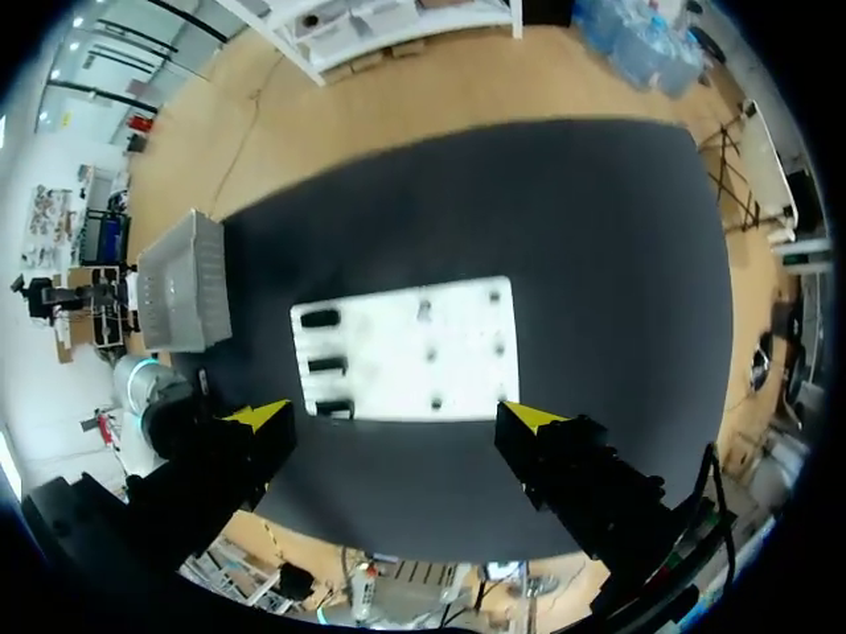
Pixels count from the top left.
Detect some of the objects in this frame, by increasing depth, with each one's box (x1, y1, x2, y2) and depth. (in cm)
white rectangular board: [291, 276, 519, 421]; 32.3 cm
gray plastic basket: [137, 210, 231, 353]; 50.1 cm

